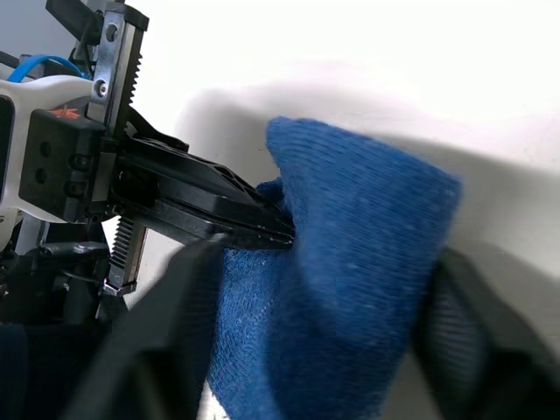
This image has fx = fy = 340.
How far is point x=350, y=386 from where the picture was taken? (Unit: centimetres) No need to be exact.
Close to 8 cm.

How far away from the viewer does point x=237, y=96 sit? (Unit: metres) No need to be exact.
Roughly 0.19 m.

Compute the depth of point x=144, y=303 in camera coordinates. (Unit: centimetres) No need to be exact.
Its depth is about 7 cm.

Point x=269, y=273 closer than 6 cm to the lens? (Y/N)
N

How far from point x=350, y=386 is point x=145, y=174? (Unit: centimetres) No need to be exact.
It comes to 10 cm.

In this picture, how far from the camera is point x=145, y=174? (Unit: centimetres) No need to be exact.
13 cm.

